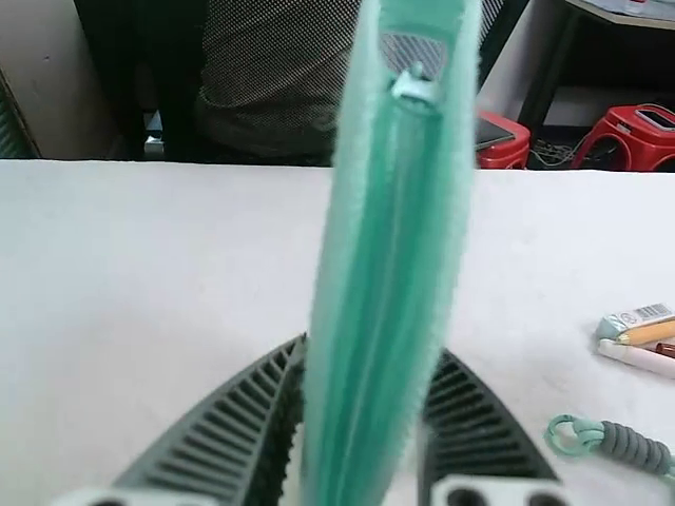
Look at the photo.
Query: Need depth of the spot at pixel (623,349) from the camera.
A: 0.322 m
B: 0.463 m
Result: A
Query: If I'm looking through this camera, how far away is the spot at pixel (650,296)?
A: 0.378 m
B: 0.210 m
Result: A
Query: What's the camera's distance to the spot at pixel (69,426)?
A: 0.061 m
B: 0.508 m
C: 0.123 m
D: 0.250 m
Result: D
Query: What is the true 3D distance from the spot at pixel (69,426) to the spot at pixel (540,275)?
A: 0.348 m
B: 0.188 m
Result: A
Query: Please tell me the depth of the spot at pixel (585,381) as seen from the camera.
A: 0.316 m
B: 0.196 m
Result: A
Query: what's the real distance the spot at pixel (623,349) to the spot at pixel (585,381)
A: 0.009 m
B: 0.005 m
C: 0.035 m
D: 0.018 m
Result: C
